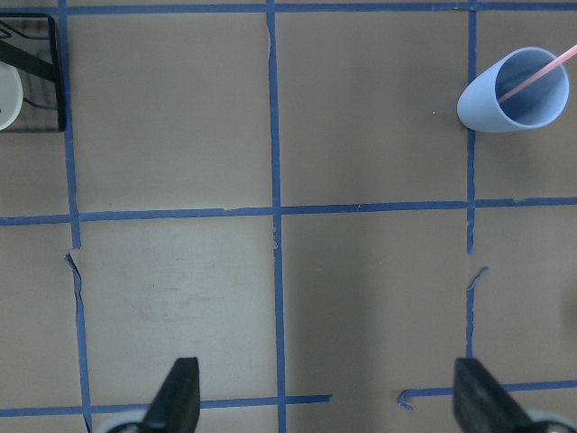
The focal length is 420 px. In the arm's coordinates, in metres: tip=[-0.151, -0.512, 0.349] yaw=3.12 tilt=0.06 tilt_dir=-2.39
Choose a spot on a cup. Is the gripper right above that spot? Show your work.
Cup: pixel (529, 110)
Spot straight below the gripper: (289, 246)
Gap right in the image: about 0.263 m
Gap up in the image: about 0.155 m
Image right, in the arm's axes = (cos(yaw), sin(yaw)) = (cos(3.12), sin(3.12)) = (-1.000, 0.022)
Image up, in the arm's axes = (-sin(yaw), cos(yaw)) = (-0.022, -1.000)
Move = gap right * image right + gap up * image up = 0.263 * (-1.000, 0.022) + 0.155 * (-0.022, -1.000) = (-0.266, -0.149) m
Goal = tip + move = (-0.151, -0.512) + (-0.266, -0.149) = (-0.417, -0.661) m
Length of the move = sqrt((-0.266)^2 + (-0.149)^2) = 0.305 m
Lined up (within 0.02 m)? 0.305 >= 0.02, so no
